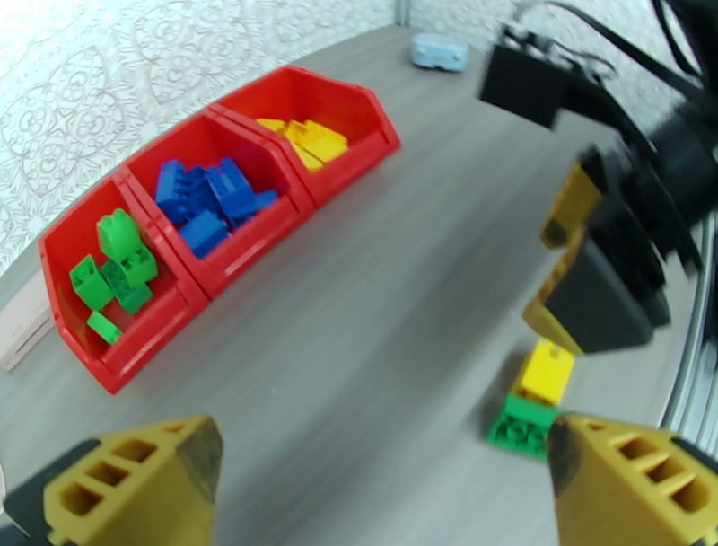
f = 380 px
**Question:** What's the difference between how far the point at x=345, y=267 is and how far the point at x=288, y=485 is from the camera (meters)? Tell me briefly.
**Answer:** Close to 0.106m.

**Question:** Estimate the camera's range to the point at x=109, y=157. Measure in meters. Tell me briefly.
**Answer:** Depth: 0.444m.

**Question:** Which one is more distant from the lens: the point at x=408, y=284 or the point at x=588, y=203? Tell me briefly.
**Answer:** The point at x=408, y=284 is the more distant one.

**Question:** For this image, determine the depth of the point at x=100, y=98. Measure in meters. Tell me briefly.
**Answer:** That's 0.379m.

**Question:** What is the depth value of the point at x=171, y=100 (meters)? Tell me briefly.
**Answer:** It's roughly 0.481m from the lens.

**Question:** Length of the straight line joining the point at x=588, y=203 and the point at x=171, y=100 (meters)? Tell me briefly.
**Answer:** Around 0.574m, point to point.

